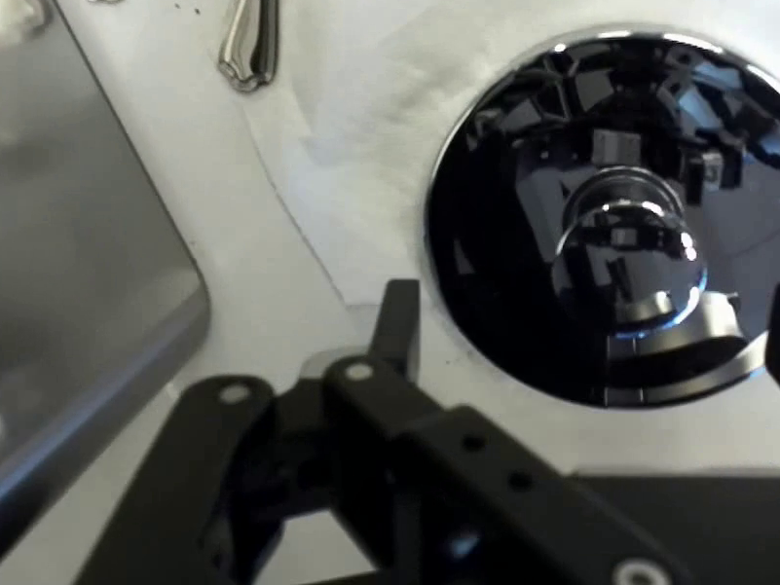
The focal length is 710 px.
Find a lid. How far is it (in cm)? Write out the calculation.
Pixel: (512, 274)
Opposite edges: (502, 370), (757, 68)
Size in pixels = √((757 - 502)² + (370 - 68)²) = 395 px
Actual size ≈ 12.9 cm
Depth = focal length · actual size / size in pixels = 710 · 12.9 / 395 = 23.2 cm
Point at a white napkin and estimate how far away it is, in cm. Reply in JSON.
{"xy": [376, 69], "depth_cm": 23.4}
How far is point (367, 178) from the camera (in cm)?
25.0
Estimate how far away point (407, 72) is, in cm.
23.2
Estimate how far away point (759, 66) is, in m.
0.209
